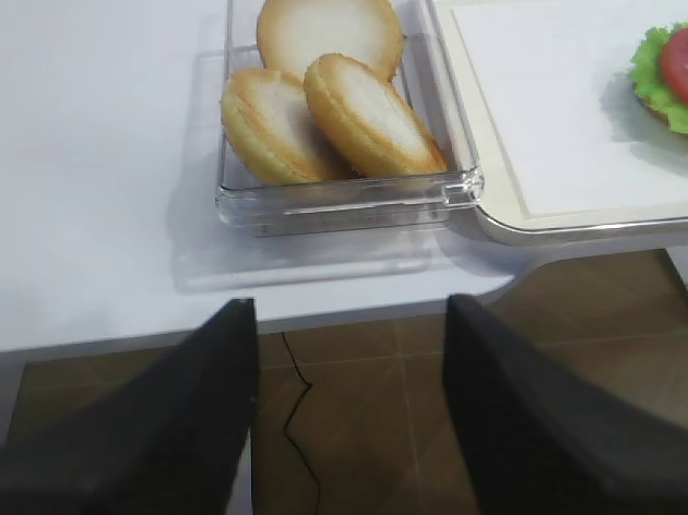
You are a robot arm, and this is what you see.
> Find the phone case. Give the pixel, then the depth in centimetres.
no phone case visible
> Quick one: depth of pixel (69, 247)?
30.7 cm
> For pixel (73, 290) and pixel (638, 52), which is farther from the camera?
pixel (638, 52)
